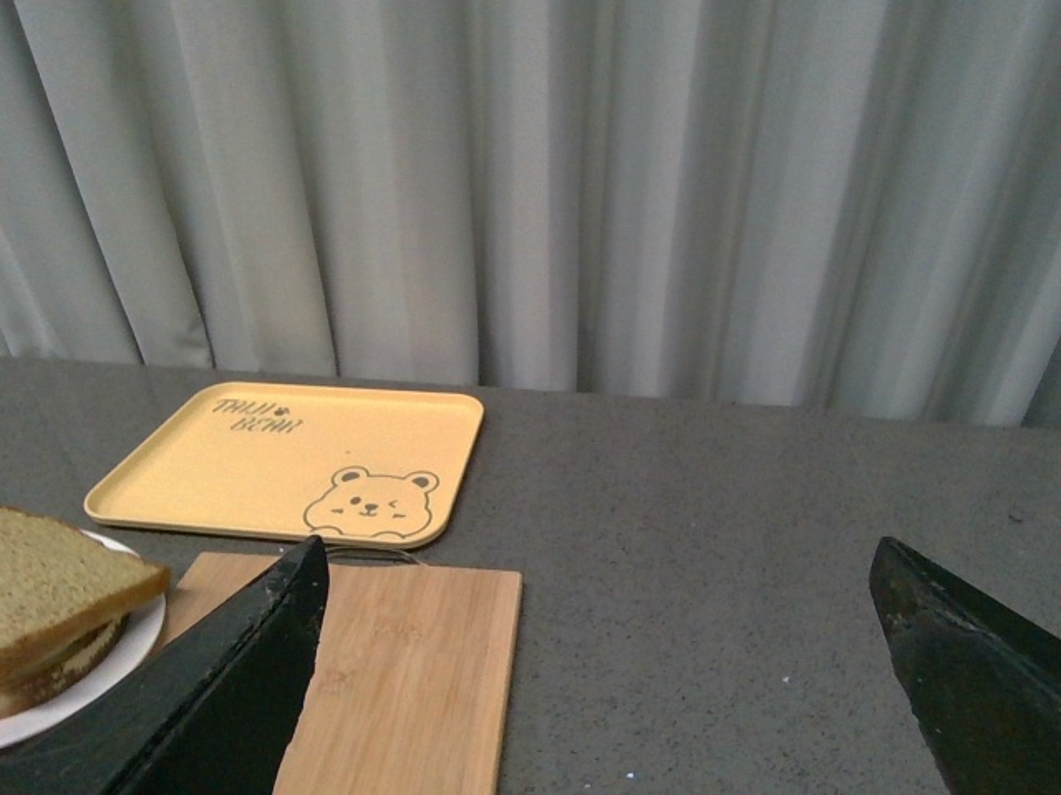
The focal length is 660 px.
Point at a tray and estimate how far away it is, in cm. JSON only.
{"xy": [358, 467], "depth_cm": 60.0}
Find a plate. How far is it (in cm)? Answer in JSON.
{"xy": [130, 650], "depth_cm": 41.1}
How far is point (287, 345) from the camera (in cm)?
73.2
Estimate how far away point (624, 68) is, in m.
0.593
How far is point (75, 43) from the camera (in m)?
0.580
